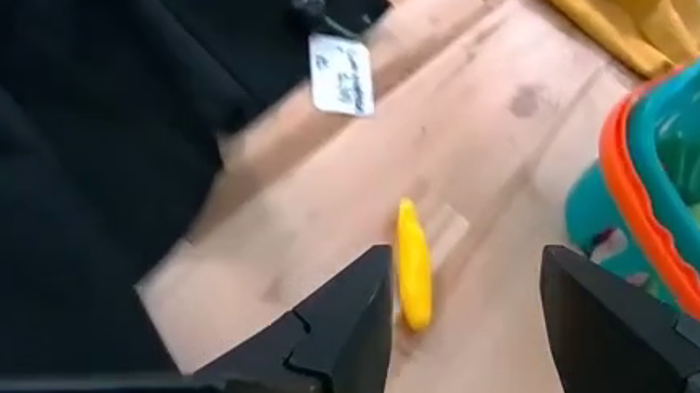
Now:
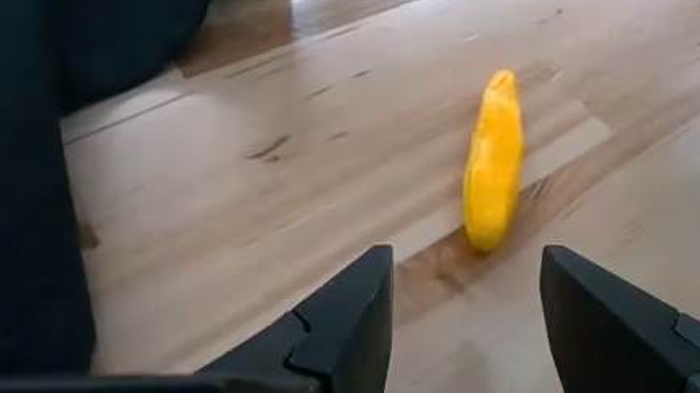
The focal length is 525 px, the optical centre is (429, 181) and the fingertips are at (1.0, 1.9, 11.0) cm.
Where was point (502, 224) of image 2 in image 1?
[428, 312]
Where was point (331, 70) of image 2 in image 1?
[291, 215]
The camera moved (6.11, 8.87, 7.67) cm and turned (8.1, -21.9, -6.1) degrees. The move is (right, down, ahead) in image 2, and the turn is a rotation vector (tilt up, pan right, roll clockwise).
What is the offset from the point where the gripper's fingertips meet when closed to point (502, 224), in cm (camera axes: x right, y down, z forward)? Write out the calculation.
Match in image 1: (428, 312)
Lens distortion: small
Without the rotation = (428, 312) rotated by (-8.1, 21.9, 6.1) degrees = (623, 419)
Parallax in y = 419 − 224 = 195 px
Pixels from centre = 419 − 181 = 238 px
Depth = (focal length × move down − pixels from centre × move ahead) / parallax = (525 × 8.87 − 238 × 7.67) / 195 = (4656.75 − 1825.46) / 195 = 2831.29 / 195 = 14.5 cm
Right of the camera = (x − centre x) × depth / focal length = (502 − 429) × 14.5 / 525 = 2.0 cm
Down from the camera = (y − centre y) × depth / focal length = (224 − 181) × 14.5 / 525 = 1.2 cm
Offset = (right, down, depth) − fingertips = (2.0, 1.2, 14.5) − (1.0, 1.9, 11.0) = (1.0, -0.7, 3.5) cm
Between the fingers? no
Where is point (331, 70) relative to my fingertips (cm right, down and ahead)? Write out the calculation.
Match in image 1: (291, 215)
Lens distortion: small
Without the rotation = (291, 215) rotated by (-8.1, 21.9, 6.1) degrees = (488, 285)
Parallax in y = 285 − 70 = 215 px
Pixels from centre = 285 − 181 = 104 px
Depth = (focal length × move down − pixels from centre × move ahead) / parallax = (525 × 8.87 − 104 × 7.67) / 215 = (4656.75 − 797.68) / 215 = 3859.07 / 215 = 17.9 cm
Right of the camera = (x − centre x) × depth / focal length = (331 − 429) × 17.9 / 525 = -3.3 cm
Down from the camera = (y − centre y) × depth / focal length = (70 − 181) × 17.9 / 525 = -3.8 cm
Offset = (right, down, depth) − fingertips = (-3.3, -3.8, 17.9) − (1.0, 1.9, 11.0) = (-4.3, -5.7, 6.9) cm
Between the fingers? no
